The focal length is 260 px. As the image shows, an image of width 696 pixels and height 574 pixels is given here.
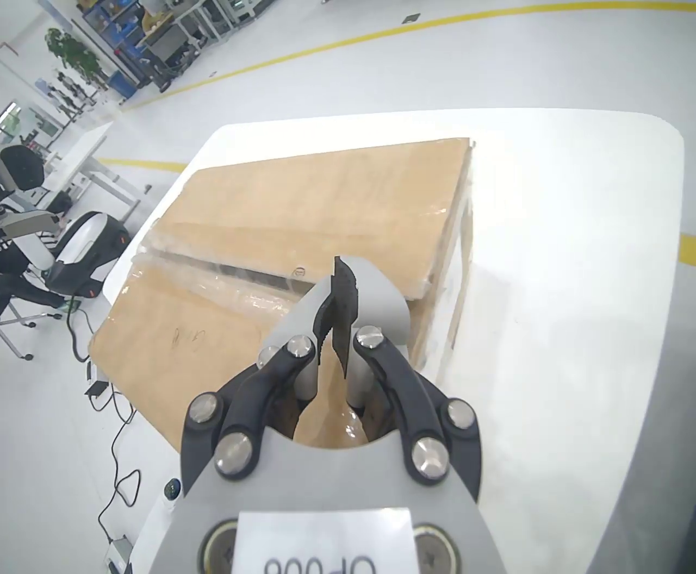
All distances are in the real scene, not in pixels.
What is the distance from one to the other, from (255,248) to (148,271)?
144 mm

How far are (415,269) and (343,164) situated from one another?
110 mm

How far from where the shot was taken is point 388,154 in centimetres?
18.0

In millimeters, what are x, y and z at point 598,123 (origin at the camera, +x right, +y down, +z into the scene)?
(323, -191, 283)

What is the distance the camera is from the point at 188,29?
11.922 feet

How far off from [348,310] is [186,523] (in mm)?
74

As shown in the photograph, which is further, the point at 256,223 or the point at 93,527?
the point at 93,527

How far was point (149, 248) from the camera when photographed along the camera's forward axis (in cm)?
27.3

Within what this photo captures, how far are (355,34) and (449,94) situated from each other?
1335mm

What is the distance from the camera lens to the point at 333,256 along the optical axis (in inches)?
6.17

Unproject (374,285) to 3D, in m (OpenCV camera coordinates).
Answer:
(0.015, 0.003, 0.102)

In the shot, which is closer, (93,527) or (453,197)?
(453,197)

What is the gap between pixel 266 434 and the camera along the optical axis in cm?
6.2

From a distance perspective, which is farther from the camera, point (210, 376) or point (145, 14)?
point (145, 14)

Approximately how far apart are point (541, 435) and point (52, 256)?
2.727 meters

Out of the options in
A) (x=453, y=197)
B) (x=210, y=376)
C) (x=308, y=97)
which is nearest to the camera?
(x=453, y=197)

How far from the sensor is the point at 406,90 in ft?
4.720

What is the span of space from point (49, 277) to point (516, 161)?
2.631m

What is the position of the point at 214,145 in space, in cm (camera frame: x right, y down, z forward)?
(-35.2, -38.4, 74.0)

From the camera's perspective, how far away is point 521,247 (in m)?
0.270

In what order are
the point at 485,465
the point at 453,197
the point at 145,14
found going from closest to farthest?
the point at 453,197 < the point at 485,465 < the point at 145,14

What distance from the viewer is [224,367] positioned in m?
0.168

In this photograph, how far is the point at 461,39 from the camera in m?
1.424
